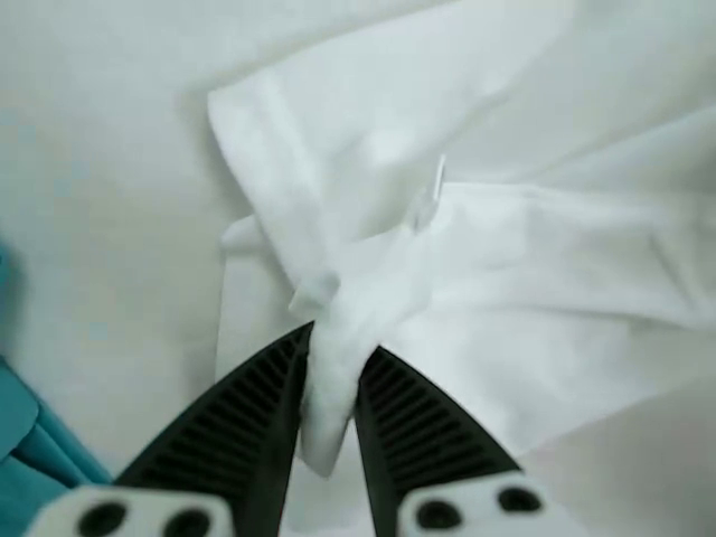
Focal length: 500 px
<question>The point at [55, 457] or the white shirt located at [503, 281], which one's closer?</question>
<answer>white shirt located at [503, 281]</answer>
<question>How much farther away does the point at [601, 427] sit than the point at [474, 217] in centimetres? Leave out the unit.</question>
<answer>3.7</answer>
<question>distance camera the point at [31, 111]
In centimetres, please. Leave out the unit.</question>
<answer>14.3</answer>
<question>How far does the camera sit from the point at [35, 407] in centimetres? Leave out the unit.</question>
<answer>17.2</answer>
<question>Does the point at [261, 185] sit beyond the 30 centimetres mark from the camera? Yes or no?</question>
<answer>no</answer>
